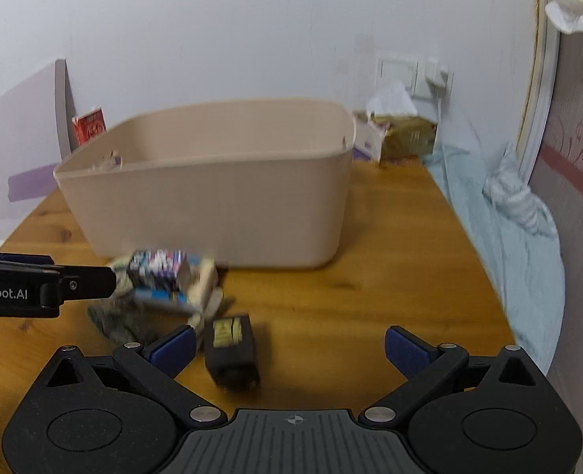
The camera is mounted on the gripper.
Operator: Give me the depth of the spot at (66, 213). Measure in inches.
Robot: Approx. 15.3 inches
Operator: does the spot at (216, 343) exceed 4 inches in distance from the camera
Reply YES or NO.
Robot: YES
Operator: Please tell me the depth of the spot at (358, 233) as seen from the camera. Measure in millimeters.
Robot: Approx. 316 millimeters
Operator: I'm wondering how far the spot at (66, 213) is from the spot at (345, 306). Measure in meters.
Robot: Approx. 0.458 meters
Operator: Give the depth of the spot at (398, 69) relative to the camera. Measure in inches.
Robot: Approx. 20.4 inches
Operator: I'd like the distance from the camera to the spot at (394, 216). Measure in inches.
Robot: Approx. 13.4 inches
